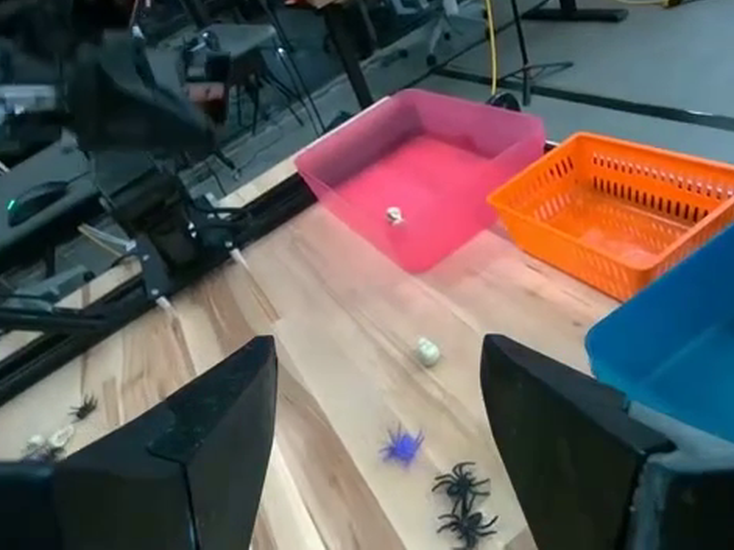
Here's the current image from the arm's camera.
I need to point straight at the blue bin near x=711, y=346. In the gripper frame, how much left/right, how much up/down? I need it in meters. The gripper should go 0.221 m to the right and 0.099 m down.
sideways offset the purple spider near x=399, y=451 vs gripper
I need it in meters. Approximately 0.031 m to the right.
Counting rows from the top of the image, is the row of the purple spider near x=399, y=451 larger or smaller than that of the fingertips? The row number is larger for the purple spider near x=399, y=451.
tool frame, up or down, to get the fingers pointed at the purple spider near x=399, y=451 Move the gripper down.
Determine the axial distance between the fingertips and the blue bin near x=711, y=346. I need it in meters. 0.179 m more.
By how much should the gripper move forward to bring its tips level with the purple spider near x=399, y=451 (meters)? It's 0.186 m.
